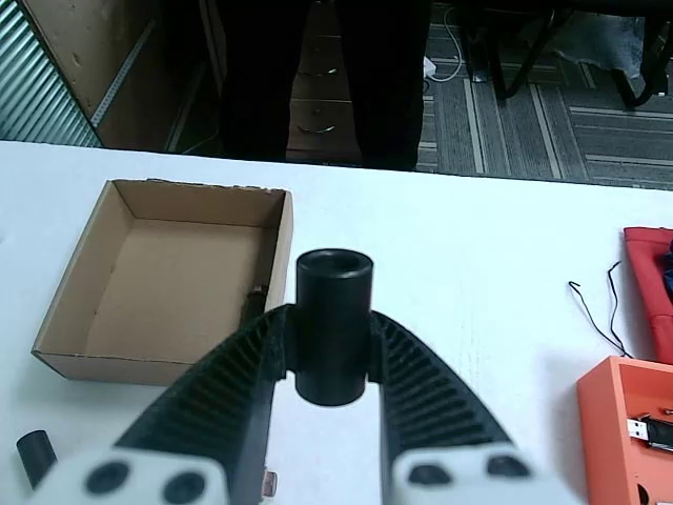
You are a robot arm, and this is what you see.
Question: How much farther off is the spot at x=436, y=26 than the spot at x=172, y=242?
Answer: About 131.0 centimetres.

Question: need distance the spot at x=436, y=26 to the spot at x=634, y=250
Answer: About 154.9 centimetres.

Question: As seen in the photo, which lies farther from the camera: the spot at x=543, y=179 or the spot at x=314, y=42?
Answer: The spot at x=543, y=179.

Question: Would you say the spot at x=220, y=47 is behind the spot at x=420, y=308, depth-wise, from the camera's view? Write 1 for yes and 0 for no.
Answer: 1

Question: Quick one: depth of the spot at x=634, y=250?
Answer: About 40.5 centimetres.

